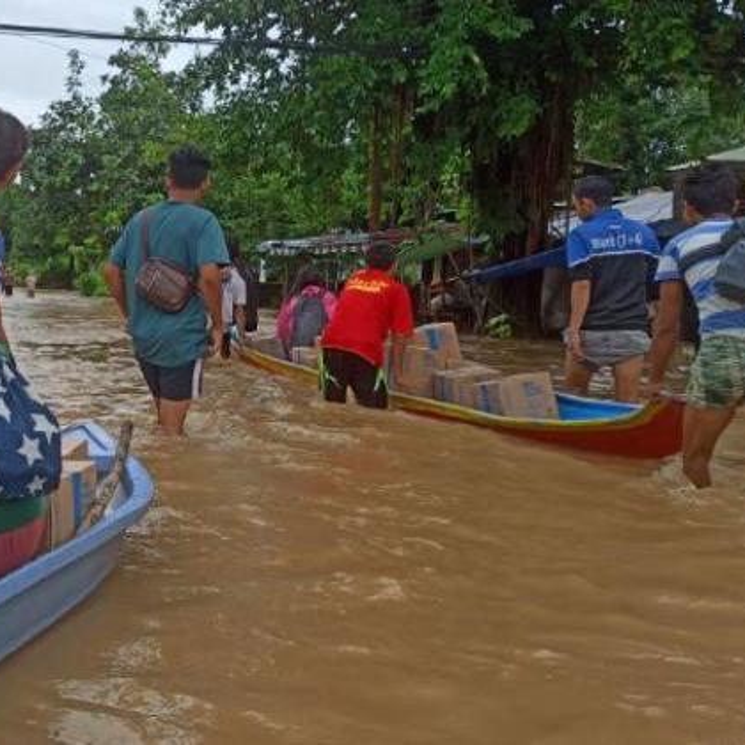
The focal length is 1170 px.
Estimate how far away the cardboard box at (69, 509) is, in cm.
367.0
